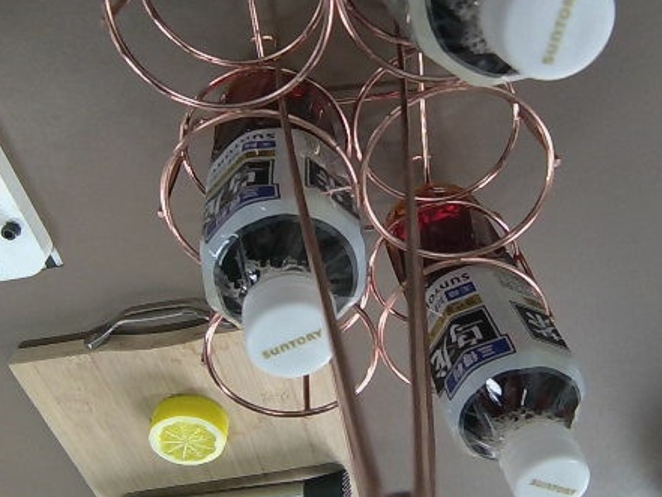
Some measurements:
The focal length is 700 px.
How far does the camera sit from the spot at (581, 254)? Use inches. 18.7 in.
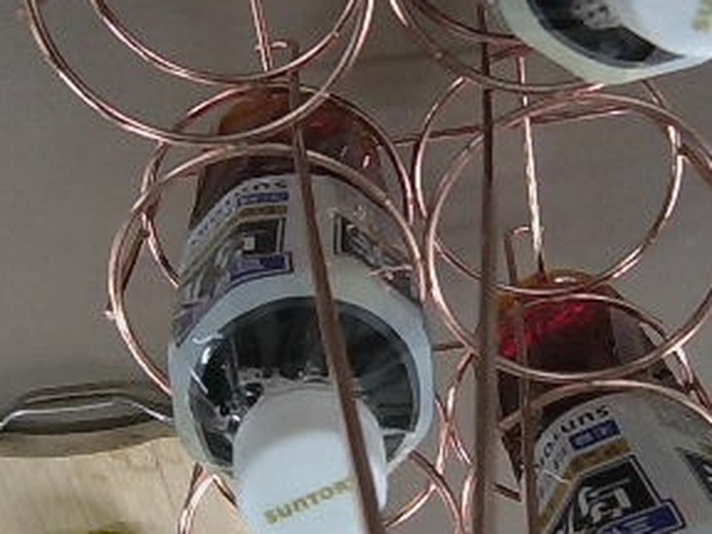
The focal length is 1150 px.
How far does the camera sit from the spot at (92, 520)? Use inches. 22.3 in.
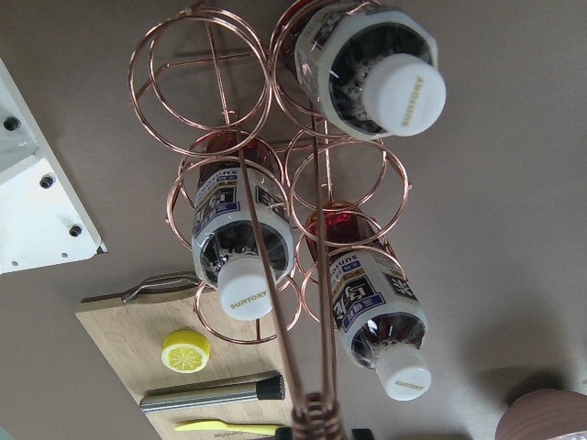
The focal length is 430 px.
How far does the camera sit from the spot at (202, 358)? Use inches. 21.0 in.
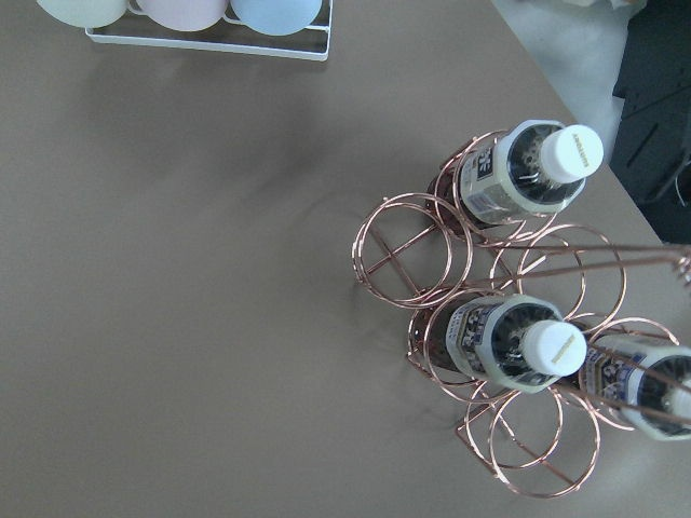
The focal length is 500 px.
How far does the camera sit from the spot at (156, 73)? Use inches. 18.9 in.
